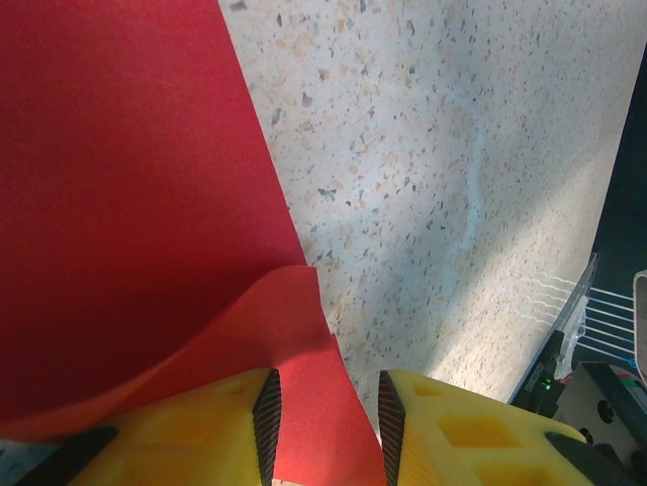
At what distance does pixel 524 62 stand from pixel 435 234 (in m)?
0.093

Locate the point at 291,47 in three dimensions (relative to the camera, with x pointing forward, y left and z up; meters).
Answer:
(0.077, 0.006, 0.038)

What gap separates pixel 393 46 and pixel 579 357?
73.7cm

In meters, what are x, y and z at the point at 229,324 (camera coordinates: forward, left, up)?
(0.081, 0.019, -0.017)

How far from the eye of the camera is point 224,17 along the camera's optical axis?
6.5cm

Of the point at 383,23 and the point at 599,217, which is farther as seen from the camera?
the point at 599,217

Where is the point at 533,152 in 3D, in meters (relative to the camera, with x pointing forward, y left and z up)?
(0.218, -0.117, 0.050)

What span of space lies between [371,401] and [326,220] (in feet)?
0.263

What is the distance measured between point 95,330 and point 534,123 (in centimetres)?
22.0

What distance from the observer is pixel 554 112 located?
22.9cm

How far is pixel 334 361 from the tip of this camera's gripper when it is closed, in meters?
0.020

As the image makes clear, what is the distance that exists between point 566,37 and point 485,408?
22.4 cm

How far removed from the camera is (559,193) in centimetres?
29.5

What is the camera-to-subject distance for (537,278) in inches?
12.32

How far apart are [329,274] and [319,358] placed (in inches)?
0.93

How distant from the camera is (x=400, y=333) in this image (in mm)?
148

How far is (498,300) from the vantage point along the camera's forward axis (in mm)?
240

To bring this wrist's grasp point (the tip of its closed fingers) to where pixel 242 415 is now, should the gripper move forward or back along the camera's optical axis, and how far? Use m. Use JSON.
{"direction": "back", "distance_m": 0.027}

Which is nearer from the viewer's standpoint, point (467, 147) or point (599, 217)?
point (467, 147)

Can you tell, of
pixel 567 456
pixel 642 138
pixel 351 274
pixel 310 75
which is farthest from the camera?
pixel 642 138

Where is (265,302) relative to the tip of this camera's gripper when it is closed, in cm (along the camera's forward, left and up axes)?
(-0.6, 1.4, 2.1)

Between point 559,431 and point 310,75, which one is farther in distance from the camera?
point 310,75

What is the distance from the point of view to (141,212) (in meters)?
0.062

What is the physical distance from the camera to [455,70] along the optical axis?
128mm

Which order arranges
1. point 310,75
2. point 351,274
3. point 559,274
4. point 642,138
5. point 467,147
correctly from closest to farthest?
point 310,75
point 351,274
point 467,147
point 559,274
point 642,138

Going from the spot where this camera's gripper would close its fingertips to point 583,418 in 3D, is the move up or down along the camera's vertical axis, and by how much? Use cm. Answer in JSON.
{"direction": "down", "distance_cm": 2.4}

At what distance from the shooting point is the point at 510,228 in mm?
220
